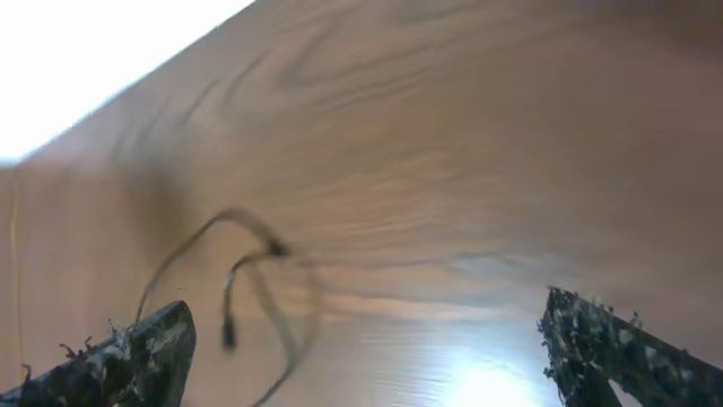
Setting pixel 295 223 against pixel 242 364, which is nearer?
pixel 295 223

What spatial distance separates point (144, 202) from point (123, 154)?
101 millimetres

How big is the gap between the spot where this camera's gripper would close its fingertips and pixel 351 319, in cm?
25.3

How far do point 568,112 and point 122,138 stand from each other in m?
0.622

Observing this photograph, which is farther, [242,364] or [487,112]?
[242,364]

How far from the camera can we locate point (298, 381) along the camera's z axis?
37.3cm

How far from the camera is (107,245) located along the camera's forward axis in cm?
61.1

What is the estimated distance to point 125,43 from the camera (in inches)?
18.11

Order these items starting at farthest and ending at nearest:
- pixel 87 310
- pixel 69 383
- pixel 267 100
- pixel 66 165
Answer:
1. pixel 66 165
2. pixel 87 310
3. pixel 267 100
4. pixel 69 383

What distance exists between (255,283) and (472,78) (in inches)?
11.93

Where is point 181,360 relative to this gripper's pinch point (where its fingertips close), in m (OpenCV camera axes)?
(-0.044, 0.005, -0.004)

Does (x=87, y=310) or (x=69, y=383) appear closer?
(x=69, y=383)

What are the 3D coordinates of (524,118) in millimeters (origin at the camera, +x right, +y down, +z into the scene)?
(118, -59, 258)

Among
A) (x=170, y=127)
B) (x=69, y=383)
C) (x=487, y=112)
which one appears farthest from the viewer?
(x=170, y=127)

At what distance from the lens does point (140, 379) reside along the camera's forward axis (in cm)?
7.6

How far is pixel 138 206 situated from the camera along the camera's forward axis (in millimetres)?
554

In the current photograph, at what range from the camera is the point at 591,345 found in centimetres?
7.4

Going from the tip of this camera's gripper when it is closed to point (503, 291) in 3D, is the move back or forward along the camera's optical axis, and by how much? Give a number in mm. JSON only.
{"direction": "forward", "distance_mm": 170}

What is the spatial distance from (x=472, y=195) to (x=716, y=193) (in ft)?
0.445

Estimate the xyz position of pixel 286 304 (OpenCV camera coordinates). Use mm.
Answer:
(-75, 107, 383)

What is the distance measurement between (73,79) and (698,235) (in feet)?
2.364

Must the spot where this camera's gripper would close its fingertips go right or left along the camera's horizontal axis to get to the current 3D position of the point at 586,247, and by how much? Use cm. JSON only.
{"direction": "right", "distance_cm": 14.9}

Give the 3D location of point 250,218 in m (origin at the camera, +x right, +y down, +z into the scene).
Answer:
(-0.122, 0.019, 0.415)

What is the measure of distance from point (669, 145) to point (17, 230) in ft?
3.954

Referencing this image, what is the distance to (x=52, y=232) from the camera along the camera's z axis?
29.56 inches

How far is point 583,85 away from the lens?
9.38 inches

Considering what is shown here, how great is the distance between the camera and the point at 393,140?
12.38 inches
